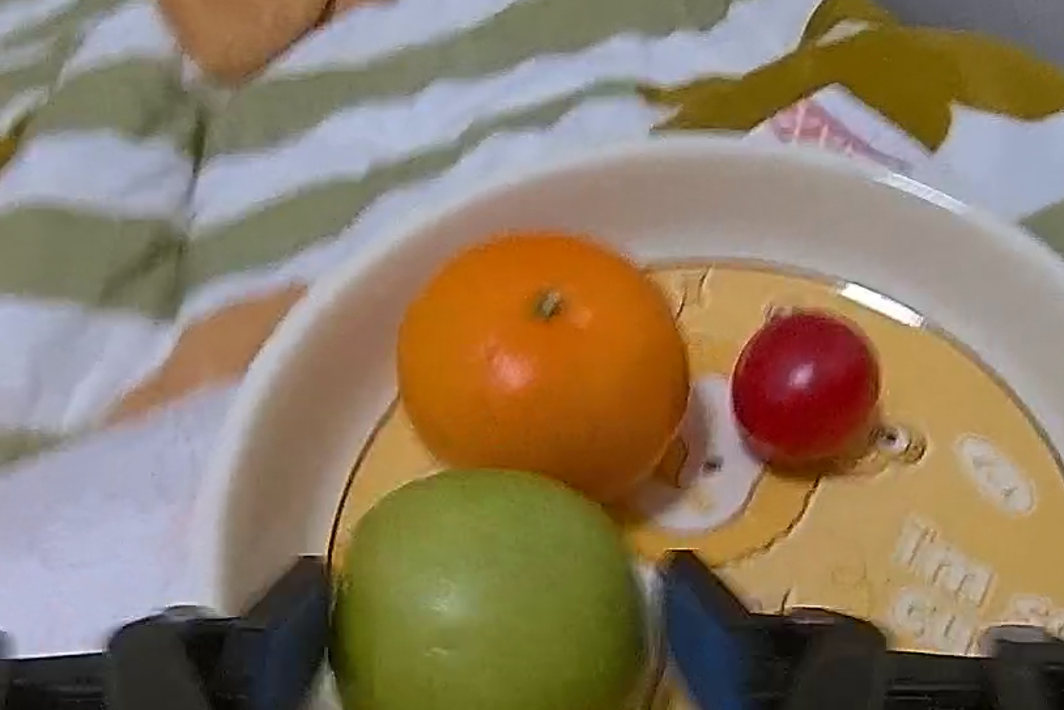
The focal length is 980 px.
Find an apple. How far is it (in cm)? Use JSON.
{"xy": [488, 609], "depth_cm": 12.8}
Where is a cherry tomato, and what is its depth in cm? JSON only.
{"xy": [808, 368], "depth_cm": 19.3}
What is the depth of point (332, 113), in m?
0.646
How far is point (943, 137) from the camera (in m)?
0.408
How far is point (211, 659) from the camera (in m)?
0.107
